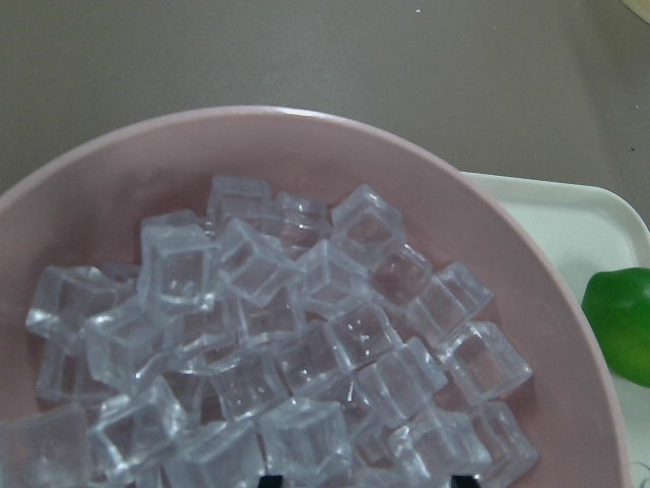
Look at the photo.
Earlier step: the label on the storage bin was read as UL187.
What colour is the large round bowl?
The bowl is pink.
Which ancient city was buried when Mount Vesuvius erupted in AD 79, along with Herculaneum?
Pompeii was buried in that eruption.
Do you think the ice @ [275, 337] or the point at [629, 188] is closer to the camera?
ice @ [275, 337]
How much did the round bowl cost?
I can't tell the bowl's price from the photo.
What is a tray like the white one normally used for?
Carrying or serving things
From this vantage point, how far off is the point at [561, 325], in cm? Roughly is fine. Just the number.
18
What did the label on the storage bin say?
It said UL187.
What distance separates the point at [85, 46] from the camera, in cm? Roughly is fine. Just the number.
26
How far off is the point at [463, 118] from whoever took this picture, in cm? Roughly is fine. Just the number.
31
